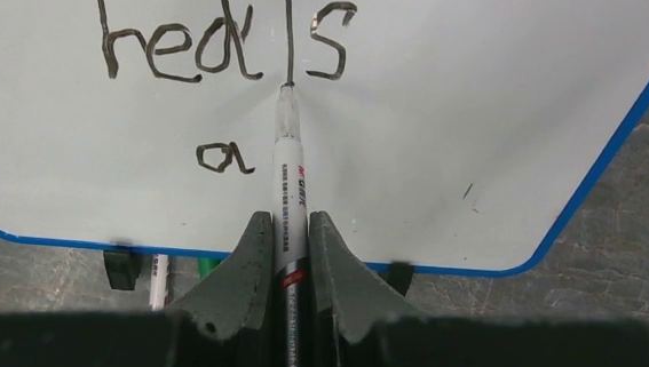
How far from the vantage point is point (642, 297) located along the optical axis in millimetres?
321

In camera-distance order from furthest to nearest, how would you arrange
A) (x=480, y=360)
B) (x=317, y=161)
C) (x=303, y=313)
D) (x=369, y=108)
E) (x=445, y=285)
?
(x=445, y=285) > (x=317, y=161) > (x=369, y=108) > (x=303, y=313) > (x=480, y=360)

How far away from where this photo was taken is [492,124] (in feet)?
0.663

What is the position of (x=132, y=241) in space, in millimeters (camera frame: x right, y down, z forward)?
(-103, 31, 261)

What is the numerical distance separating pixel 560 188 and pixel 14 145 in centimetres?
24.6

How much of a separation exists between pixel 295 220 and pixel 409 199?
11.9cm

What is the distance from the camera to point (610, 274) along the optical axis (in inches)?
12.55

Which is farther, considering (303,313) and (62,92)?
(62,92)

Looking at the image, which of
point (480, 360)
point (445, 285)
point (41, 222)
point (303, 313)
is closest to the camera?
point (480, 360)

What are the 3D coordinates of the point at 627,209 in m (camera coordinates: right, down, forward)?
(0.190, 0.016, 0.318)

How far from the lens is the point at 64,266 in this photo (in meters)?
0.284

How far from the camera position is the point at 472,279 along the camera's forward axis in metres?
0.311

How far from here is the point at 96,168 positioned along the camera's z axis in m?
0.220

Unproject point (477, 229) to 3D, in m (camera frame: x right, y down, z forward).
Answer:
(0.077, 0.023, 0.254)

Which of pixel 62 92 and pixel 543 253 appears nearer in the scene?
pixel 62 92

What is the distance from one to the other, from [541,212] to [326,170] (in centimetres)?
10.8

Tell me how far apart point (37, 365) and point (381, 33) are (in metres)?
0.157

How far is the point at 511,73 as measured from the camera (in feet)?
0.601

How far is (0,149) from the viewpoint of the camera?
0.690 feet

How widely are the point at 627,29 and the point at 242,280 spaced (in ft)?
0.520

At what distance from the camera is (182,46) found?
172 millimetres

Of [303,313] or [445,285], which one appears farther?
[445,285]

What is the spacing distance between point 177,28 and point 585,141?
0.168m
